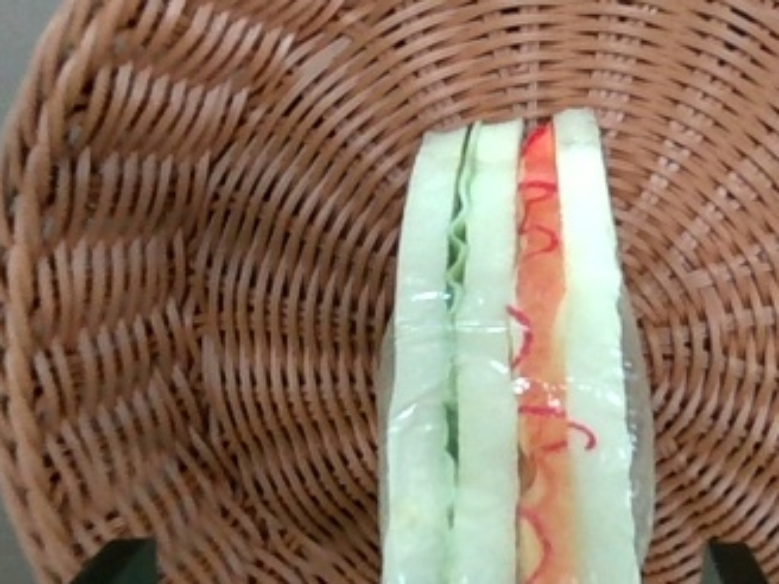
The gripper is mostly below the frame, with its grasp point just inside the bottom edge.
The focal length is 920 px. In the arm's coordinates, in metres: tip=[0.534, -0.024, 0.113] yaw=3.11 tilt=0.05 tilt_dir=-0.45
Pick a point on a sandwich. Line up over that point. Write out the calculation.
Sandwich: at (511, 466)
Where the gripper would land: (444, 523)
Offset right in the image ≈ 0.013 m
Offset up in the image ≈ 0.008 m
Image right, in the arm's axes = (cos(yaw), sin(yaw)) = (cos(3.11), sin(3.11)) = (-1.000, 0.032)
Image up, in the arm's axes = (-sin(yaw), cos(yaw)) = (-0.032, -1.000)
Move = offset right · image right + offset up · image up = 0.013 · (-1.000, 0.032) + 0.008 · (-0.032, -1.000) = (-0.013, -0.008) m
Target = tip + move = (0.534, -0.024) + (-0.013, -0.008) = (0.521, -0.032) m
Length of the move = √((-0.013)² + (-0.008)²) = 0.015 m
Lined up to begin with (within 0.02 m)? 0.015 < 0.02, so yes
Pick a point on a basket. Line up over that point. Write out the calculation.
Basket: at (191, 250)
Where the gripper would land: (444, 523)
Offset right in the image ≈ -0.082 m
Offset up in the image ≈ 0.040 m
Image right, in the arm's axes = (cos(yaw), sin(yaw)) = (cos(3.11), sin(3.11)) = (-1.000, 0.032)
Image up, in the arm's axes = (-sin(yaw), cos(yaw)) = (-0.032, -1.000)
Move = offset right · image right + offset up · image up = -0.082 · (-1.000, 0.032) + 0.040 · (-0.032, -1.000) = (0.081, -0.043) m
Target = tip + move = (0.534, -0.024) + (0.081, -0.043) = (0.615, -0.067) m
Length of the move = √(0.081² + (-0.043)²) = 0.092 m
Lined up to begin with (within 0.02 m)? 0.092 ≥ 0.02, so no
